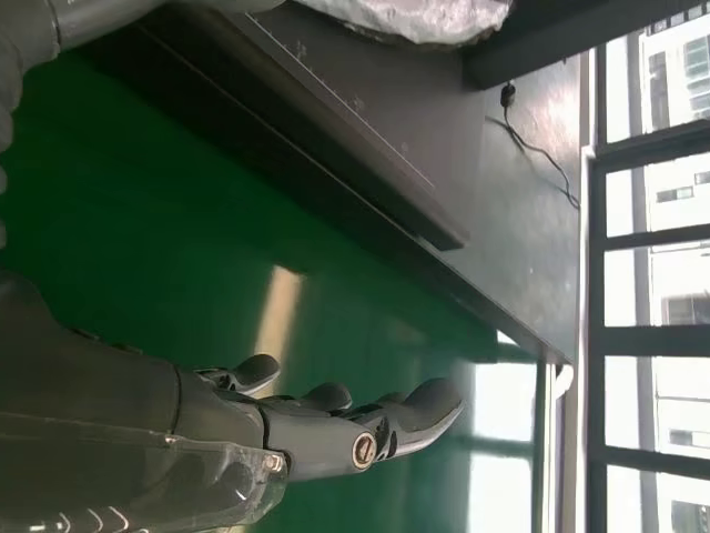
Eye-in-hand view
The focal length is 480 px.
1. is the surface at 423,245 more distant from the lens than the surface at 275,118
yep
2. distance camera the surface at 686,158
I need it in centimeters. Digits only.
301.6
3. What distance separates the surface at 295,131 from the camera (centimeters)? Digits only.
28.7
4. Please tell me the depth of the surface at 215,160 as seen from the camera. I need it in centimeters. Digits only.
33.4
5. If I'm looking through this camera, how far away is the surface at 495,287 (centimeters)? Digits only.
48.8
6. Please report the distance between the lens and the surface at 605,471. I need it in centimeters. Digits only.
250.2
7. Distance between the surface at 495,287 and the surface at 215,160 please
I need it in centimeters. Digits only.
30.0
